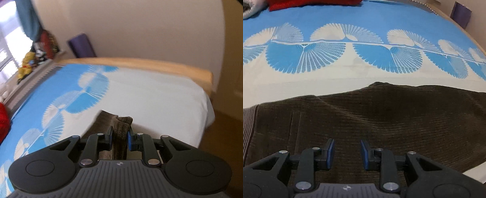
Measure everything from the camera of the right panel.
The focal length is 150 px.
(1) From the camera's viewpoint, is the ribbed striped waistband at pixel 243,135 closer in than the pants at pixel 372,117? Reply YES or NO.
Solution: YES
(2) Any idea how far the pants at pixel 372,117 is from the spot at 470,156? (in meters)
Solution: 0.299 m
(3) Please give distance of the ribbed striped waistband at pixel 243,135 from the spot at 274,95. (in meters)
Solution: 0.140 m
